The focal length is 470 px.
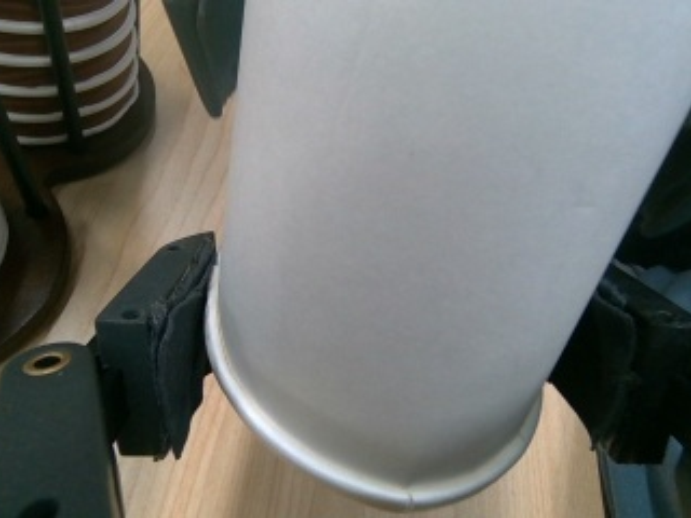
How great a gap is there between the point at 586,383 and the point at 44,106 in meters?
0.215

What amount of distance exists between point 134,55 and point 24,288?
0.386 feet

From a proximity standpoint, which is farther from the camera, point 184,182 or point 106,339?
point 184,182

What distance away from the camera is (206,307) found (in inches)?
3.06

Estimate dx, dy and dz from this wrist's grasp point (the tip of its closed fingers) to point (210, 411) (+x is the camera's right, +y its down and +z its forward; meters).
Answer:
(-0.058, 0.053, 0.070)

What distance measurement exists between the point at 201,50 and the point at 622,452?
92mm

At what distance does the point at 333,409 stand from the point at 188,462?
5.41 inches

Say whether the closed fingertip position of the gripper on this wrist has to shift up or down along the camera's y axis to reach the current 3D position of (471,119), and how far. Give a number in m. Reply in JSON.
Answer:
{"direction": "up", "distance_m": 0.020}

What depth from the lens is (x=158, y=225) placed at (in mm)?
218

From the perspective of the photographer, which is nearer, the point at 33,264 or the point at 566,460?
the point at 33,264

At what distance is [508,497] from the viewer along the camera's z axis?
0.205m

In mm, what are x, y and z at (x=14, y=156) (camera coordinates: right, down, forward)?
(-119, -37, 161)

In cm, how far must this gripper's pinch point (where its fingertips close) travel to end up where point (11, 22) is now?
15.5

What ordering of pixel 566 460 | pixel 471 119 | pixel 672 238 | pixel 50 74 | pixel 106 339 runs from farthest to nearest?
pixel 672 238, pixel 566 460, pixel 50 74, pixel 106 339, pixel 471 119

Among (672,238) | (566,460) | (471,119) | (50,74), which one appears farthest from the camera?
(672,238)

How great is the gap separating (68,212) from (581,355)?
21.3cm

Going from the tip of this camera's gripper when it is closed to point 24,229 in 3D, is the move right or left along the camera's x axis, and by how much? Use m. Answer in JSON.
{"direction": "left", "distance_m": 0.135}

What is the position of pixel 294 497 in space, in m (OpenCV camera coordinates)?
(-0.020, 0.091, 0.178)

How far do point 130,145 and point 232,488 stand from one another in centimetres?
16.7

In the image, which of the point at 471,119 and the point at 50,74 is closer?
the point at 471,119

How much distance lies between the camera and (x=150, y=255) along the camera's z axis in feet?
0.685

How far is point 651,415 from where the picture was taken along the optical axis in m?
0.067

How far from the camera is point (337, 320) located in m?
0.055

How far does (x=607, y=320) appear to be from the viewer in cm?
7.0

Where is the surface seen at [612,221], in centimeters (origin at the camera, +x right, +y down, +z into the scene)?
(2.8, -0.4, 5.1)

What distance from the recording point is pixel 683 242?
0.298 metres

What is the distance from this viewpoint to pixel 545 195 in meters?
0.046
